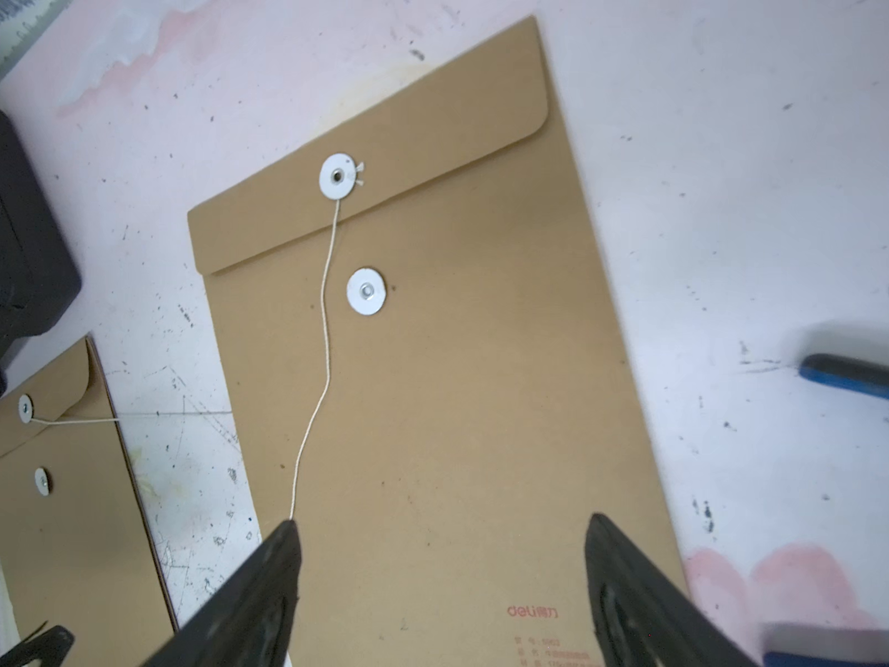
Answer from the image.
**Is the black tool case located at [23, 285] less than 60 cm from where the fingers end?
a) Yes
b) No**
a

